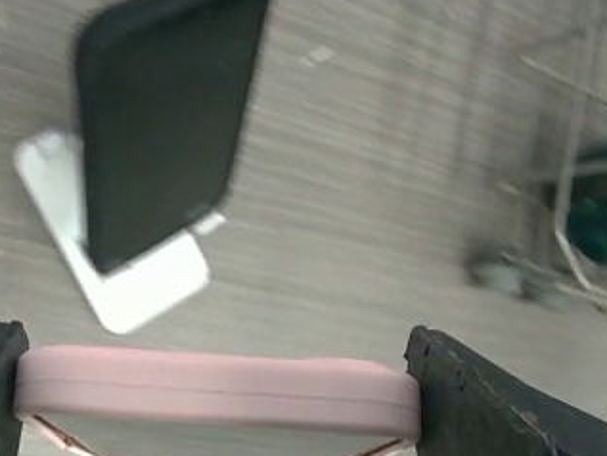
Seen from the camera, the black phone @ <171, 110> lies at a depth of 26.5cm.
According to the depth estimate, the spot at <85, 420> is 12.4cm from the camera.
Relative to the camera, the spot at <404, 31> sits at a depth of 49.6cm.
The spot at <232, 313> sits 42.9cm from the camera.
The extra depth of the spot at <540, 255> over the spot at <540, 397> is 44.4cm.
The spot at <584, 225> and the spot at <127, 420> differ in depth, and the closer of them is the spot at <127, 420>.
